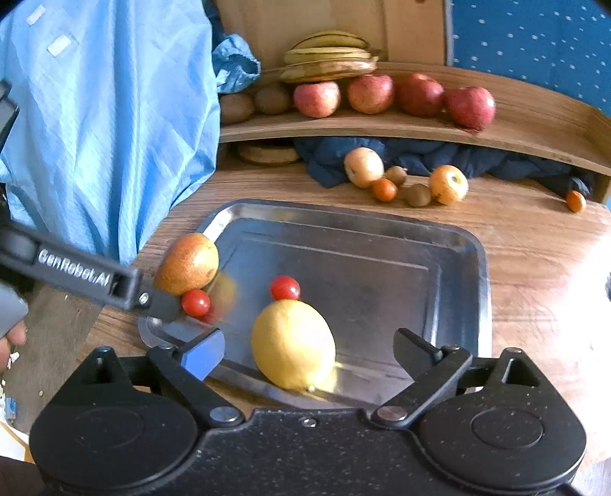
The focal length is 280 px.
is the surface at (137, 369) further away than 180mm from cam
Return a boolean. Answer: False
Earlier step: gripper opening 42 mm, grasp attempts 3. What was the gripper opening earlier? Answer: 42 mm
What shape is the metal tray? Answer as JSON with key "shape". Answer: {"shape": "rounded rectangle"}
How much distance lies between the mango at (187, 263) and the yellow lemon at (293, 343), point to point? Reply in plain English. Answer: Straight-line distance, the mango at (187, 263) to the yellow lemon at (293, 343): 130mm.
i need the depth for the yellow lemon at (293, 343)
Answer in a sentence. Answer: In camera coordinates, the yellow lemon at (293, 343) has a depth of 166mm.
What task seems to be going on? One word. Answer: Sorting
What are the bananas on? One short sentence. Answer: The bananas are on the wooden shelf.
